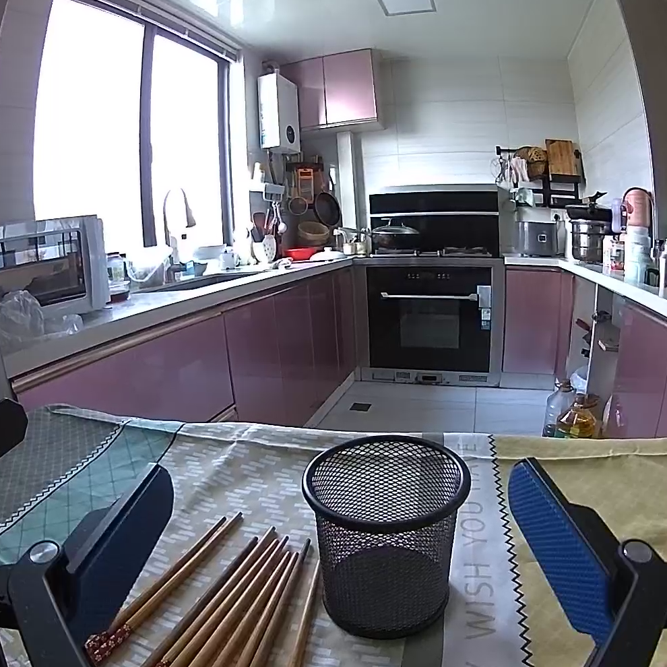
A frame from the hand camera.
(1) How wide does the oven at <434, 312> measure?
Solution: 0.82 metres
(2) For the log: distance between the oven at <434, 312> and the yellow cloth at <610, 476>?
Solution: 2.16 metres
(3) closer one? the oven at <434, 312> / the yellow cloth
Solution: the yellow cloth
